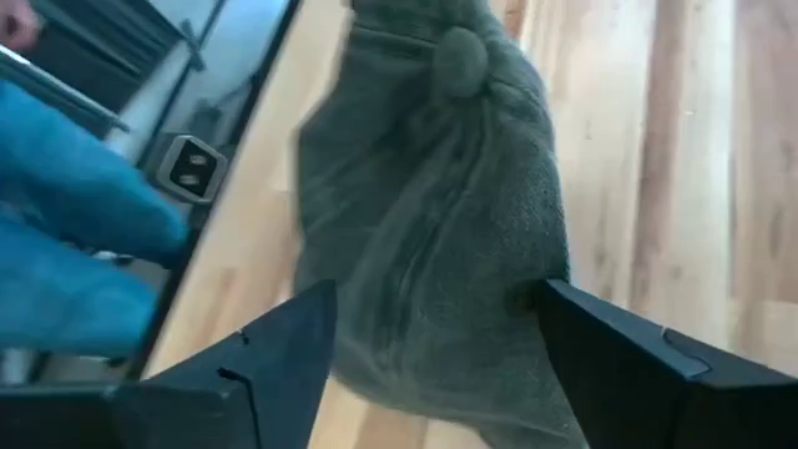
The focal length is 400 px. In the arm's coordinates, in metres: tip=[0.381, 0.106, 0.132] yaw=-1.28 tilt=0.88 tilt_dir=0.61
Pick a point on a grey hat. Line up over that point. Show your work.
Grey hat: pixel (433, 225)
Spot straight below the gripper: (448, 298)
Error right in the picture ≈ -0.001 m
Error up in the picture ≈ 0.020 m
Picture right, in the arm's axes = (cos(yaw), sin(yaw)) = (cos(-1.28), sin(-1.28)) = (0.287, -0.958)
Picture up, in the arm's axes = (-sin(yaw), cos(yaw)) = (0.958, 0.287)
Move = error right × picture right + error up × picture up = -0.001 × (0.287, -0.958) + 0.020 × (0.958, 0.287) = (0.019, 0.007) m
Goal = tip + move = (0.381, 0.106) + (0.019, 0.007) = (0.400, 0.113) m
Distance to move = √(0.019² + 0.007²) = 0.02025 m
Lined up to begin with (within 0.02 m)? 0.02025 ≥ 0.02, so no
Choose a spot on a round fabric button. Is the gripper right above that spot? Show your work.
Round fabric button: pixel (461, 51)
Spot straight below the gripper: (448, 298)
Error right in the picture ≈ 0.015 m
Error up in the picture ≈ 0.062 m
Picture right, in the arm's axes = (cos(yaw), sin(yaw)) = (cos(-1.28), sin(-1.28)) = (0.287, -0.958)
Picture up, in the arm's axes = (-sin(yaw), cos(yaw)) = (0.958, 0.287)
Move = error right × picture right + error up × picture up = 0.015 × (0.287, -0.958) + 0.062 × (0.958, 0.287) = (0.064, 0.003) m
Goal = tip + move = (0.381, 0.106) + (0.064, 0.003) = (0.445, 0.109) m
Distance to move = √(0.064² + 0.003²) = 0.064 m
Lined up (within 0.02 m)? 0.064 ≥ 0.02, so no
